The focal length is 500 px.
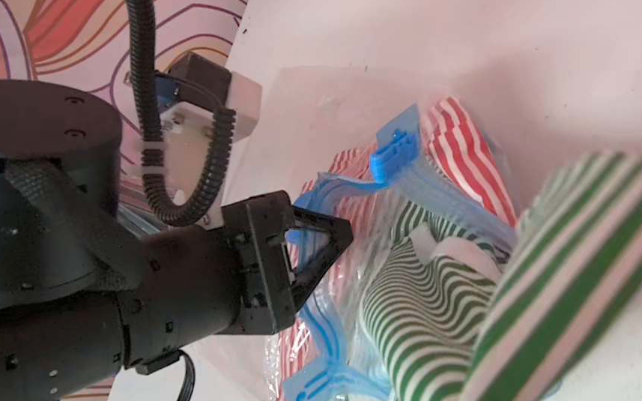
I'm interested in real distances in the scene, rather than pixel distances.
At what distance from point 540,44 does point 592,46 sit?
4.3cm

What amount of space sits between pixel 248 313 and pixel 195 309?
0.026 m

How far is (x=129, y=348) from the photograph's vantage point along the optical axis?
0.270 metres

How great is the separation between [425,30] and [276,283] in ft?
0.902

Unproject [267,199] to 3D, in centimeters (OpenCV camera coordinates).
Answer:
(-2.6, -0.1, 28.9)

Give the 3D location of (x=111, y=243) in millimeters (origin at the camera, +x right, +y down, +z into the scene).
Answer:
(-80, 16, 233)

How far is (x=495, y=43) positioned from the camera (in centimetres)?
37.5

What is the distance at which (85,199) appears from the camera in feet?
0.723

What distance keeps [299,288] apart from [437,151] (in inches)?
5.01

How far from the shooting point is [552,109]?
313 millimetres

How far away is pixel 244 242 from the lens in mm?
284

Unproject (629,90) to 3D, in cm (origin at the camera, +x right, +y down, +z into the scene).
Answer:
(18.8, -6.3, 27.1)

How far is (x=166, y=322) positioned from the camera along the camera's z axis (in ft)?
0.906

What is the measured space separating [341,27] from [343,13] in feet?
0.059

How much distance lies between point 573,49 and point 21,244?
12.35 inches

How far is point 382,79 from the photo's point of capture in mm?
476

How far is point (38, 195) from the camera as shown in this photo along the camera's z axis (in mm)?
205

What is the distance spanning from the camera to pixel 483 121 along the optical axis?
360 mm

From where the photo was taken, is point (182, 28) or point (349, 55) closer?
point (349, 55)
